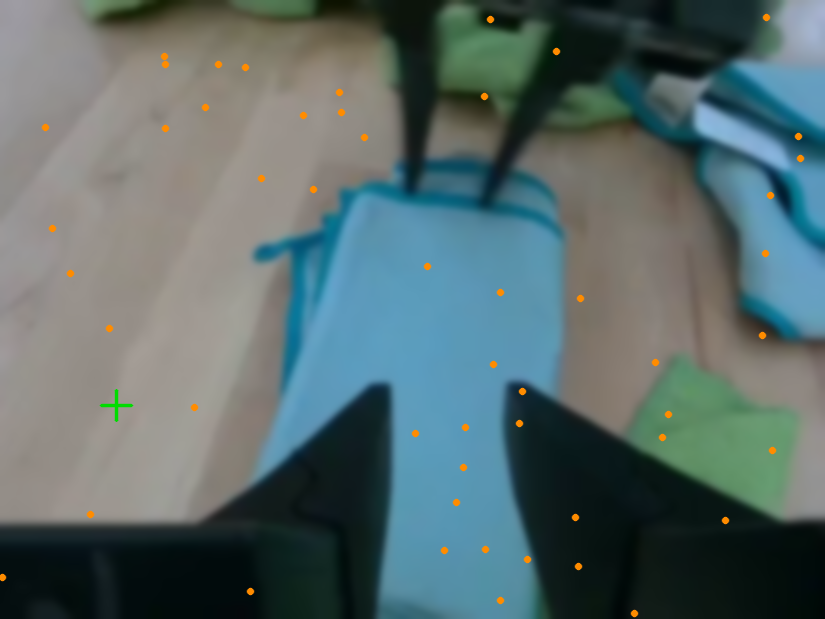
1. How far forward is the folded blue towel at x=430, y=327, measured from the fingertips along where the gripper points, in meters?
0.100
